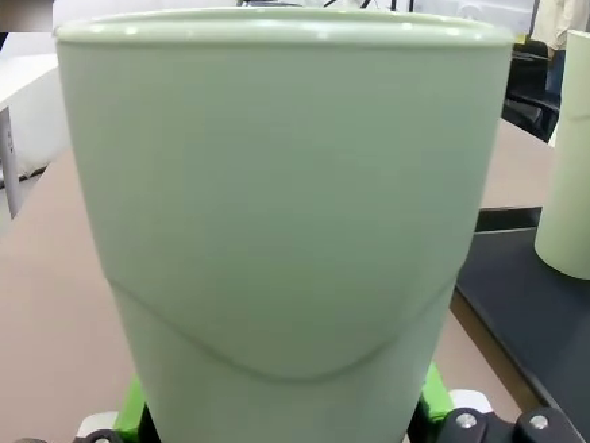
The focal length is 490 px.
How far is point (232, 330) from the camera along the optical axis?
0.216 feet

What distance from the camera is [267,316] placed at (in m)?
0.064

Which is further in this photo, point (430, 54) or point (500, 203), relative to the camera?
point (500, 203)

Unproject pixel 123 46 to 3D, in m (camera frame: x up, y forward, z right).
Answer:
(0.019, 0.049, -0.019)

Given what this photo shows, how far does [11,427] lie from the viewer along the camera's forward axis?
0.562ft

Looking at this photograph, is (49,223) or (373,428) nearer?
(373,428)

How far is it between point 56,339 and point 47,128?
272.5 centimetres

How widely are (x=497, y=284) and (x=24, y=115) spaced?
2.754m

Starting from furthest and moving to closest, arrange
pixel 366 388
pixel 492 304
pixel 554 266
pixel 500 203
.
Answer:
pixel 500 203 → pixel 554 266 → pixel 492 304 → pixel 366 388

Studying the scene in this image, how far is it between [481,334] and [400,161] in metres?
0.217

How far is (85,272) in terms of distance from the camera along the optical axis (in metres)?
0.277

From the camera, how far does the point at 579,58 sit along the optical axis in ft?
0.816

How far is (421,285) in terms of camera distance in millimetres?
70

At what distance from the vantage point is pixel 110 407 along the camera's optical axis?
191 millimetres

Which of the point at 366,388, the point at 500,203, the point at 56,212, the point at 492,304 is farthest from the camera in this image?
the point at 500,203

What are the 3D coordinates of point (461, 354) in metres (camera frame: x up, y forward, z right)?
(-0.069, 0.235, 0.085)

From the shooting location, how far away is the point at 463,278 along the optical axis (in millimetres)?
288

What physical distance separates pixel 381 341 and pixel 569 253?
0.281 meters

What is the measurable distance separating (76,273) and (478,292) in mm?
242

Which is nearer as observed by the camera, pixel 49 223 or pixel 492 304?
pixel 492 304

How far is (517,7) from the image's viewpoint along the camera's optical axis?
191.9 centimetres

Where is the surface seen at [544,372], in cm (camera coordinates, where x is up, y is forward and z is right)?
(-7.7, 21.8, 12.6)
